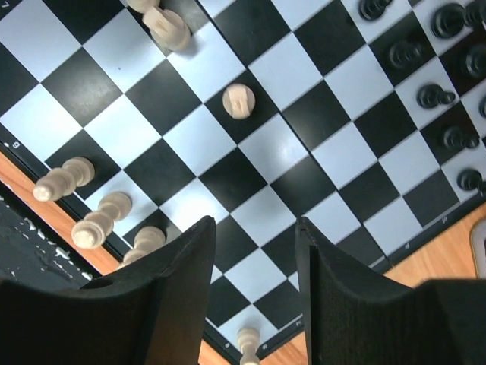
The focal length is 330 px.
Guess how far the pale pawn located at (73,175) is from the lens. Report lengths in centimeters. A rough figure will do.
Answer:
about 17 cm
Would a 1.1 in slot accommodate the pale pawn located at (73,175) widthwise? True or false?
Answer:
true
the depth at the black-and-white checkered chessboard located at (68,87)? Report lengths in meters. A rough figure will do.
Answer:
about 0.18 m
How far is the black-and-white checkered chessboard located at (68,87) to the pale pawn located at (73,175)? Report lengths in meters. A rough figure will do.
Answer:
about 0.05 m
